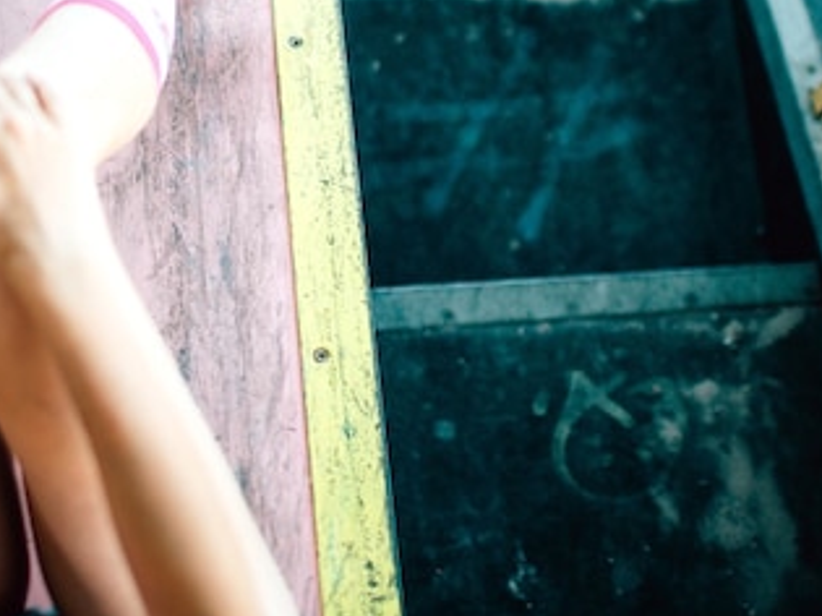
| grip width for the metal step edge near <596, 296> | 0.05 meters |
